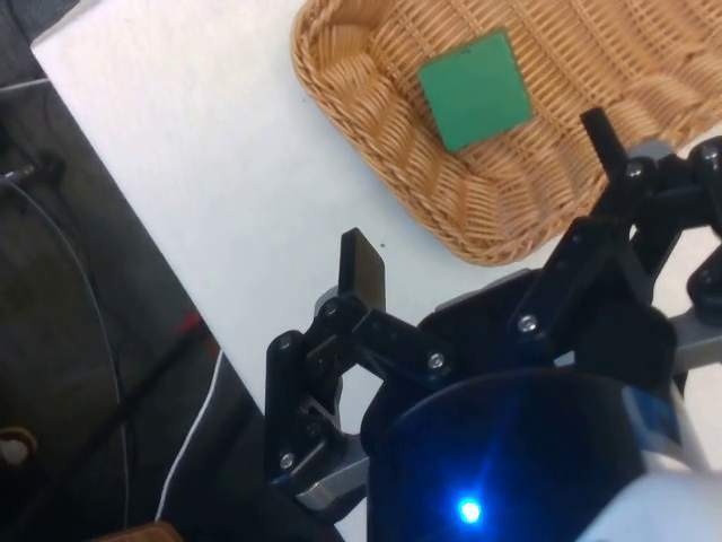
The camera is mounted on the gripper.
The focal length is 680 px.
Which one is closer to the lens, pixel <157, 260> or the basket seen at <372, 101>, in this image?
the basket seen at <372, 101>
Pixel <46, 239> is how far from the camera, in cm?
approx. 150.1 centimetres
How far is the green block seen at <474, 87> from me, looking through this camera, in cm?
approx. 37.6 centimetres
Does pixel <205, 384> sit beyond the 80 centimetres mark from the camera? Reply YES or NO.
YES
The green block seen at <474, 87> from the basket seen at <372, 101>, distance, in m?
approx. 0.072 metres
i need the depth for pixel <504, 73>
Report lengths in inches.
approx. 14.6 inches
